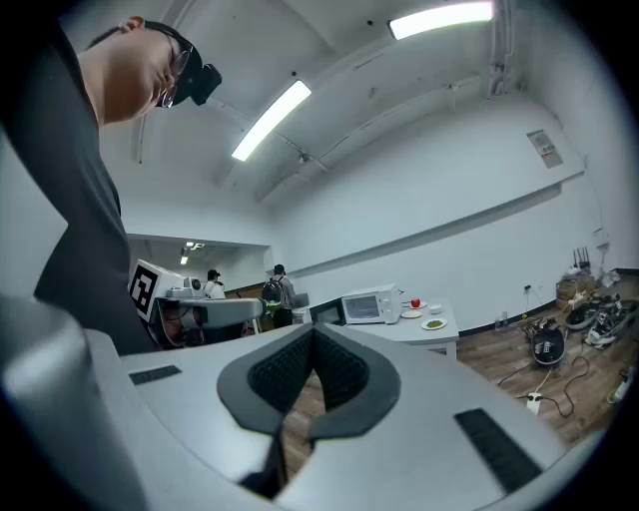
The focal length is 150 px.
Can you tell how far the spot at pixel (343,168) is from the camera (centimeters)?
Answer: ~235.6 cm.
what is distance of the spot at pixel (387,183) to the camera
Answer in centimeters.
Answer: ~192.2 cm.
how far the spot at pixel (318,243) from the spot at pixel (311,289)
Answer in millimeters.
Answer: ~945 mm.
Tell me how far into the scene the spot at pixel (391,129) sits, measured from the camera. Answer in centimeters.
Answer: ~181.2 cm.
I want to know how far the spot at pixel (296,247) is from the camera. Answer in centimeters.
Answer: ~300.1 cm.
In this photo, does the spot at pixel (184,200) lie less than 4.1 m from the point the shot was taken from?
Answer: Yes.
